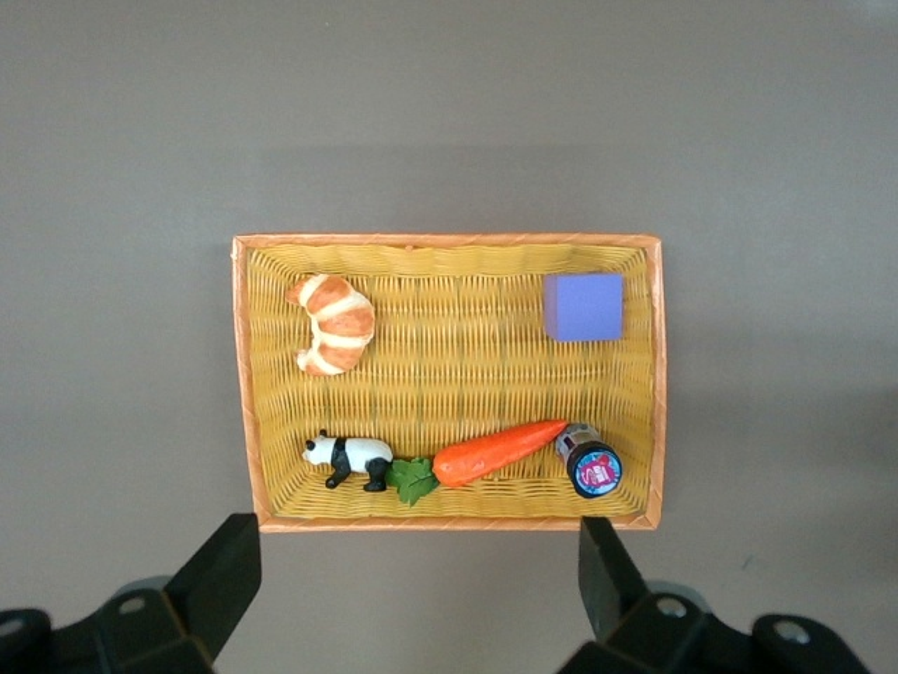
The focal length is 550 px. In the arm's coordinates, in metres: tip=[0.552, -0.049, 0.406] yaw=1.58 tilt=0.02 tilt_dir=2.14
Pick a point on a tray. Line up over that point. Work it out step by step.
Tray: pixel (463, 364)
Going straight down, the gripper lands at: (438, 372)
Offset right in the image ≈ 0.026 m
Offset up in the image ≈ 0.008 m
Image right, in the arm's axes = (cos(yaw), sin(yaw)) = (cos(1.58), sin(1.58)) = (-0.009, 1.000)
Image up, in the arm's axes = (-sin(yaw), cos(yaw)) = (-1.000, -0.009)
Move = offset right · image right + offset up · image up = 0.026 · (-0.009, 1.000) + 0.008 · (-1.000, -0.009) = (-0.008, 0.026) m
Target = tip + move = (0.552, -0.049) + (-0.008, 0.026) = (0.544, -0.023) m
Length of the move = √((-0.008)² + 0.026²) = 0.027 m
Lined up already (within 0.02 m)? 0.027 ≥ 0.02, so no
